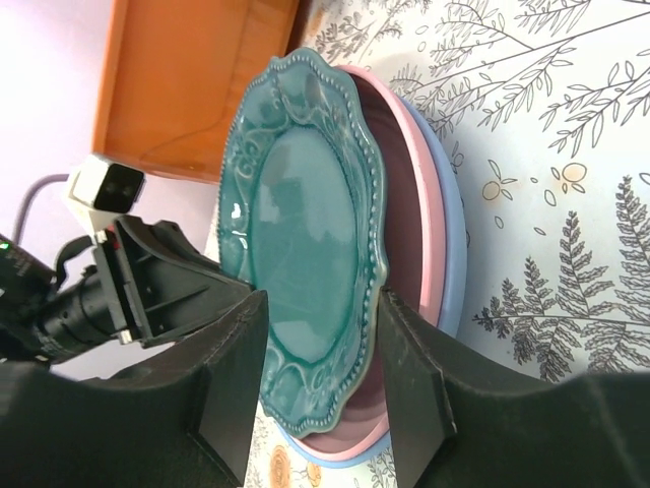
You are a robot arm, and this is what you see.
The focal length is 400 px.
The depth at the surface at column 276, row 349 is 265 millimeters.
distance from the surface at column 264, row 341 to the surface at column 458, row 235 is roughly 77 millimeters
The surface at column 264, row 341 sits 142 millimeters from the camera.
Of the surface at column 165, row 240 and the surface at column 189, row 390, the camera is farther from the surface at column 165, row 240.
Measured from the camera, the surface at column 3, row 188 is 580 millimeters away.
The vector from the surface at column 165, row 240 to the surface at column 189, row 390 has a length of 291 millimeters.
The depth at the surface at column 486, row 117 is 171 millimeters.
The direct distance between the surface at column 486, row 117 and the surface at column 276, row 349 works out to 186 millimeters.
